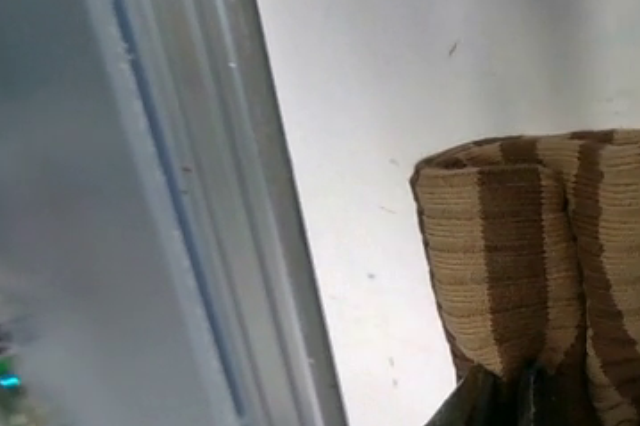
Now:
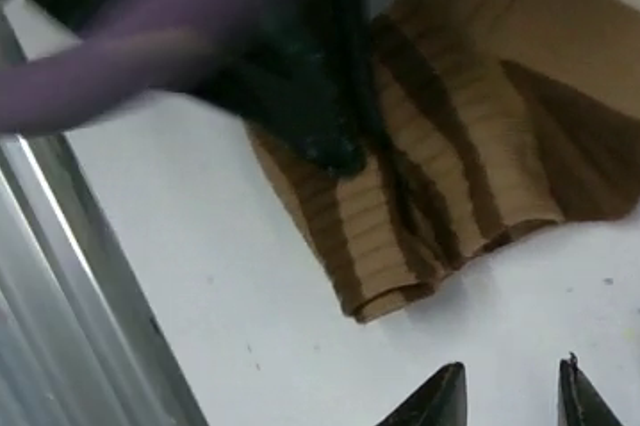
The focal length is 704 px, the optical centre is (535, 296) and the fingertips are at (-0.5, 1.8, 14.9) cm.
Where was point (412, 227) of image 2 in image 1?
[594, 410]
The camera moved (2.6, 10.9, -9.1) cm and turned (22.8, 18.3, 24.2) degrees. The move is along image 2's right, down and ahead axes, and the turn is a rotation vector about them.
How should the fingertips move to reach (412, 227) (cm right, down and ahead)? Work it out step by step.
In image 1: (594, 410)
Lens distortion: small
Without the rotation = (594, 410) rotated by (-22.8, -18.3, -24.2) degrees = (478, 742)
Disparity in y = 742 - 227 = 515 px
Pixels from centre = 742 - 296 = 446 px
Depth = (focal length * move down - pixels from centre * move ahead) / disparity = (704 * 10.9 - 446 * (-9.1)) / 515 = (7673.6 - (-4058.6)) / 515 = 11732.2 / 515 = 22.8 cm
Right of the camera = (x - centre x) * depth / focal length = (412 - 535) * 22.8 / 704 = -4.0 cm
Down from the camera = (y - centre y) * depth / focal length = (227 - 296) * 22.8 / 704 = -2.2 cm
Offset = (right, down, depth) - fingertips = (-4.0, -2.2, 22.8) - (-0.5, 1.8, 14.9) = (-3.5, -4.0, 7.9) cm
Would the fingertips close on that exact spot? no
